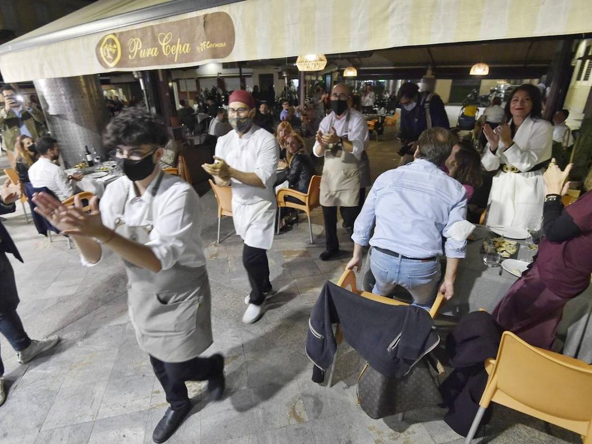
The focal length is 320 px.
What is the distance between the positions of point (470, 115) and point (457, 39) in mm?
13168

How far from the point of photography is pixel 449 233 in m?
2.07

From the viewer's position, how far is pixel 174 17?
7.84 feet

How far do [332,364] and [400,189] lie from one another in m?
1.30

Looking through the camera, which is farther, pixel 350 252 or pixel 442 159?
pixel 350 252

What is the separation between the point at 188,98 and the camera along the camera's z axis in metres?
18.5

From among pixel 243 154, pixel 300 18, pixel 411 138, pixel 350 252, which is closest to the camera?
pixel 300 18

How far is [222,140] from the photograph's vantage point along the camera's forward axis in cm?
302

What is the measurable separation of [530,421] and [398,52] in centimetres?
1150

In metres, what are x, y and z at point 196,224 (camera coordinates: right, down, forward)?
(-0.52, 0.01, 1.68)

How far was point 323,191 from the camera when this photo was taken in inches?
157

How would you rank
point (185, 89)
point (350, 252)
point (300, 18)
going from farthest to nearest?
point (185, 89) > point (350, 252) > point (300, 18)

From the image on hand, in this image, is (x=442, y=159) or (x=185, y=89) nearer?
(x=442, y=159)

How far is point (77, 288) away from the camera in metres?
3.72

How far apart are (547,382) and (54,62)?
14.5 feet

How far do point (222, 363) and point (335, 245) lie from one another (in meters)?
2.33

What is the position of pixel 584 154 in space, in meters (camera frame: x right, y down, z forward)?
(4.21, -0.98, 4.80)

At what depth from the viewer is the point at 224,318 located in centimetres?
318

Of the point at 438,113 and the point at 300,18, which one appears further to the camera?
the point at 438,113

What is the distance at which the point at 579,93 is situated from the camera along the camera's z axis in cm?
964

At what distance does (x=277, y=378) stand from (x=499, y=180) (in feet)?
8.62

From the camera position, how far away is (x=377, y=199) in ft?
7.41

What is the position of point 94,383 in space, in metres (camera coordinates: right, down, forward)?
(-1.57, 1.25, 2.48)
